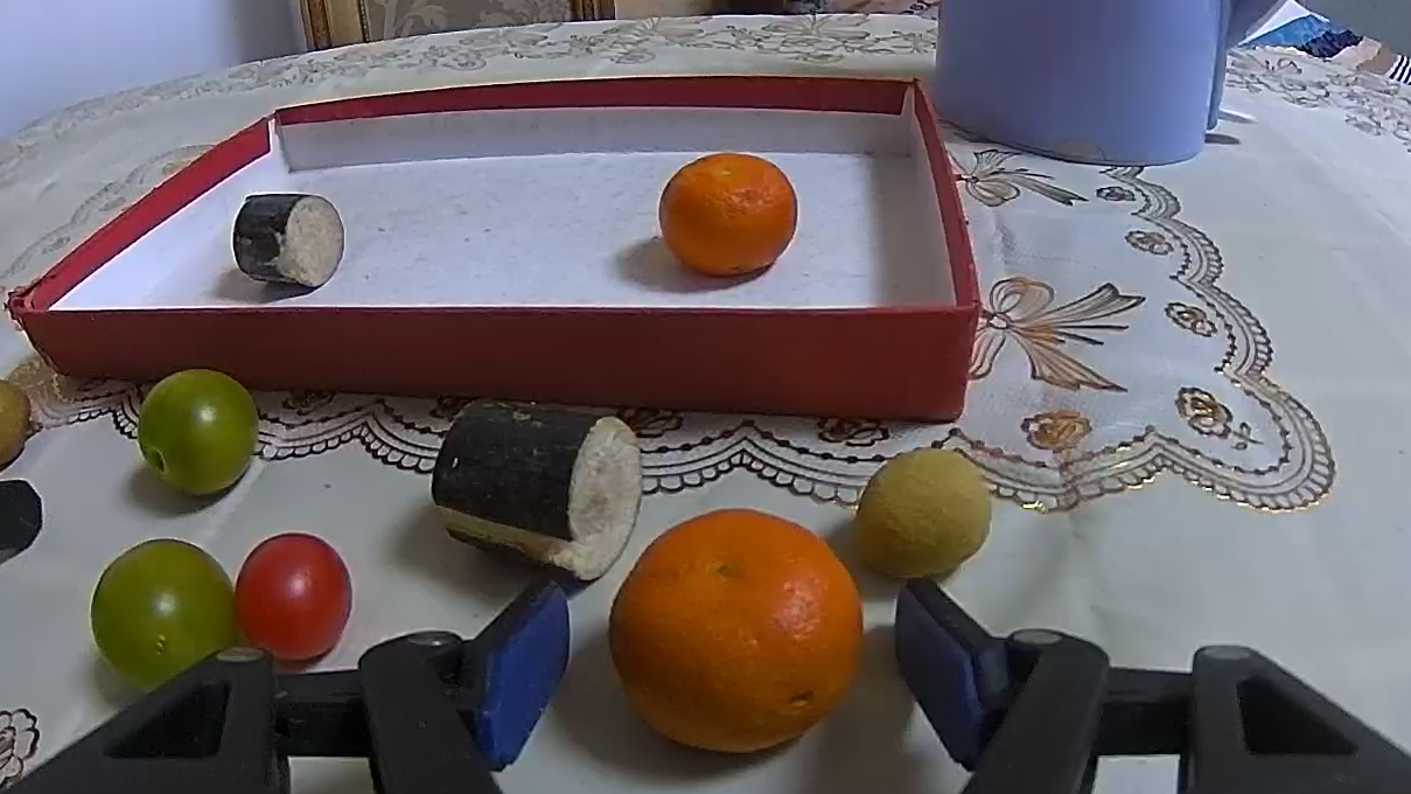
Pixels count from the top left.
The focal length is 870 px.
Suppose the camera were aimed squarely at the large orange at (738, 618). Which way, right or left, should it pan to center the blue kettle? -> Right.
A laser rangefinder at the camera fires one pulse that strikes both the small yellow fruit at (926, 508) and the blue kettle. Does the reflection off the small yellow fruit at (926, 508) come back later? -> No.
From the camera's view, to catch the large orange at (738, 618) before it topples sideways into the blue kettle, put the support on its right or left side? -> Right.
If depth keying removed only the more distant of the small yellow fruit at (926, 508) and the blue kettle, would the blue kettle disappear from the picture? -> Yes.
